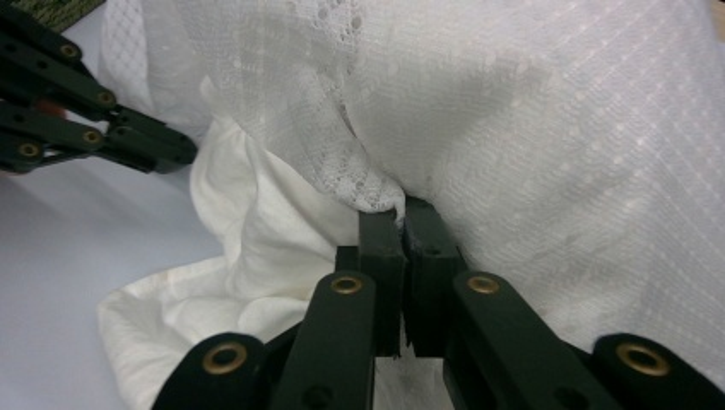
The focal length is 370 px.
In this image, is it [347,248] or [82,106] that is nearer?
[347,248]

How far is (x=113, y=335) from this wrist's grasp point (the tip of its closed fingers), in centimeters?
16.4

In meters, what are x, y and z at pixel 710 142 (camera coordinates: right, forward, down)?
(0.079, 0.083, -0.014)

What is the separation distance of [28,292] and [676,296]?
0.931 ft

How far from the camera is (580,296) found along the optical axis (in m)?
0.090

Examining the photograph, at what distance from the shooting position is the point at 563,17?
7.9 centimetres

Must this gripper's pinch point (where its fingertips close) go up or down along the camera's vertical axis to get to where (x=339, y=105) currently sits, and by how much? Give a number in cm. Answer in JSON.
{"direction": "up", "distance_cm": 3.4}

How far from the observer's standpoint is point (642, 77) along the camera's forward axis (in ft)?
0.278

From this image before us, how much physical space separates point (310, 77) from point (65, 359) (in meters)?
0.201

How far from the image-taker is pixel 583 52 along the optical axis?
8.1 centimetres

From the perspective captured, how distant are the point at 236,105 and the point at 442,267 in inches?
2.91

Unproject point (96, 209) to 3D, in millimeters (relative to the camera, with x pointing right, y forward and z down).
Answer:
(-161, 225, 2)

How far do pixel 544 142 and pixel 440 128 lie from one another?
0.027m

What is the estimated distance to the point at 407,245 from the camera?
0.283ft

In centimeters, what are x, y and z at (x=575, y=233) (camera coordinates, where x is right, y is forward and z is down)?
(5.0, 8.5, 0.6)

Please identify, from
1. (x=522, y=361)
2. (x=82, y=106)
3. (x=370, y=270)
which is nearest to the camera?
(x=522, y=361)

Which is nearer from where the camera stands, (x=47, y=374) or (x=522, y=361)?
(x=522, y=361)

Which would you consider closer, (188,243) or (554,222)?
(554,222)

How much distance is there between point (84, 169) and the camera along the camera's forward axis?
0.776 ft

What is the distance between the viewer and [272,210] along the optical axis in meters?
0.134

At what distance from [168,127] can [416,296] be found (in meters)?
0.183

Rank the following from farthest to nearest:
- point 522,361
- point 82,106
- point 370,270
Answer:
point 82,106
point 370,270
point 522,361

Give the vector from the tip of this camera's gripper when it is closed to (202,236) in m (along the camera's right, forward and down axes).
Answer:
(-0.101, 0.104, 0.010)

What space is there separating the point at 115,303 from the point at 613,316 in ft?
0.719

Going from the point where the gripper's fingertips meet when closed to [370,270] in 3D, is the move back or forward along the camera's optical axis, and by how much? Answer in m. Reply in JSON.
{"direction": "back", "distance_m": 0.034}

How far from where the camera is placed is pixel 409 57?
0.092 m

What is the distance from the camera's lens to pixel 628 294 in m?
0.087
